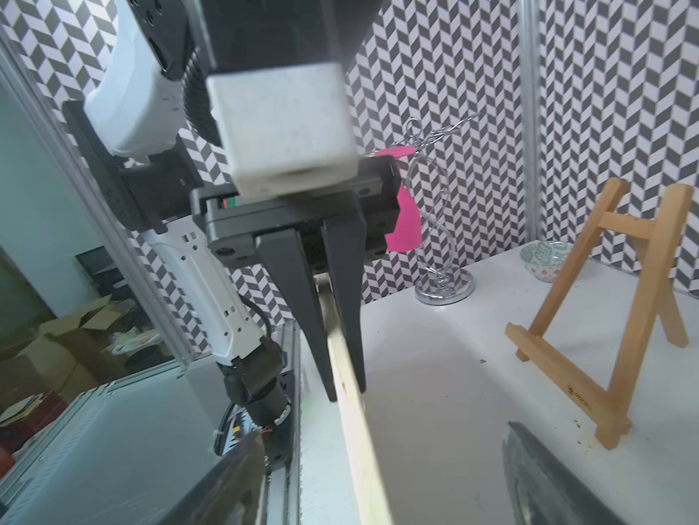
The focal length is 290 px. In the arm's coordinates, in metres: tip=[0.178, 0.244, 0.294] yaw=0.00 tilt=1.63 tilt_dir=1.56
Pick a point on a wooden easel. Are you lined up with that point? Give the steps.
Wooden easel: pixel (654, 236)
Where the gripper would land if it went straight down: (358, 438)
Offset right in the picture ≈ 0.289 m
Offset up in the picture ≈ 0.220 m
Picture right, in the arm's axes = (cos(yaw), sin(yaw)) = (cos(0.00), sin(0.00)) = (1.000, 0.000)
Picture up, in the arm's axes = (-sin(yaw), cos(yaw)) = (0.000, 1.000)
Move = offset right × picture right + offset up × picture up = 0.289 × (1.000, 0.000) + 0.220 × (0.000, 1.000) = (0.289, 0.220) m
New position = tip + move = (0.178, 0.244) + (0.289, 0.220) = (0.467, 0.464) m
Length of the move = √(0.289² + 0.220²) = 0.363 m
Lined up (within 0.02 m)? 0.363 ≥ 0.02, so no
